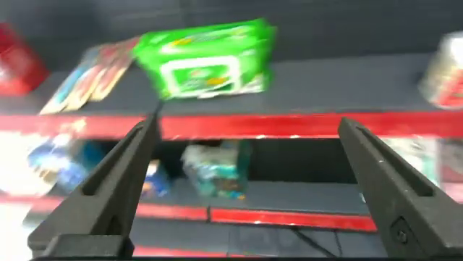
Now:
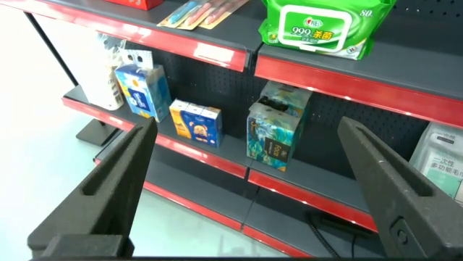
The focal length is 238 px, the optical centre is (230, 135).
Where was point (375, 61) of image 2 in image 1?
[279, 89]
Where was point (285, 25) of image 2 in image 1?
[174, 81]
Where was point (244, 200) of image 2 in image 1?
[221, 228]
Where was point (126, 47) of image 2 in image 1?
hidden
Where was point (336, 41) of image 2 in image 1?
[231, 83]
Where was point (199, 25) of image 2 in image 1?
[90, 97]
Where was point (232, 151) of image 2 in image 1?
[187, 195]
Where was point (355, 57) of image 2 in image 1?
[259, 90]
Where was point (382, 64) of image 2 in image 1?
[286, 89]
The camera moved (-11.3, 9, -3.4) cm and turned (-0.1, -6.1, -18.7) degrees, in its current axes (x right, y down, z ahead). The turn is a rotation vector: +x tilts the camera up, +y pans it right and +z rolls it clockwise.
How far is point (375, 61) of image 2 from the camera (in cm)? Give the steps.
In image 1: (279, 89)
Lens distortion: small
Without the rotation = (279, 89) rotated by (0.1, 6.1, 18.7) degrees = (318, 110)
Shift in x = 318 − 375 = -57 px
Pixels from centre = 318 − 230 = 88 px
Depth = (focal length × move right − pixels from centre × move ahead) / shift = (238 × (-11.3) − 88 × (-3.4)) / (-57) = (-2689.4 − (-299.2)) / (-57) = -2390.2 / (-57) = 41.9 cm
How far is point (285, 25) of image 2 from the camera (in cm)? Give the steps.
In image 1: (174, 81)
Lens distortion: small
Without the rotation = (174, 81) rotated by (0.1, 6.1, 18.7) degrees = (220, 71)
Shift in x = 220 − 285 = -65 px
Pixels from centre = 220 − 230 = -10 px
Depth = (focal length × move right − pixels from centre × move ahead) / shift = (238 × (-11.3) − (-10) × (-3.4)) / (-65) = (-2689.4 − 34) / (-65) = -2723.4 / (-65) = 41.9 cm
